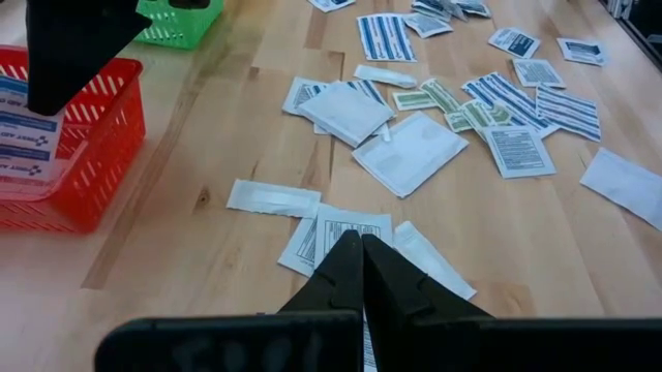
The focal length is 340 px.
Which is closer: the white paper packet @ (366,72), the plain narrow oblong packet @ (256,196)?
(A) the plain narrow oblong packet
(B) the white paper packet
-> (A) the plain narrow oblong packet
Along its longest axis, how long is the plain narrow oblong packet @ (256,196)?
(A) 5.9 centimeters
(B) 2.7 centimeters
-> (A) 5.9 centimeters
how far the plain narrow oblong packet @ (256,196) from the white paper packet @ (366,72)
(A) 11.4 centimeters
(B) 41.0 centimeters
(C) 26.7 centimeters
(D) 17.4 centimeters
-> (D) 17.4 centimeters
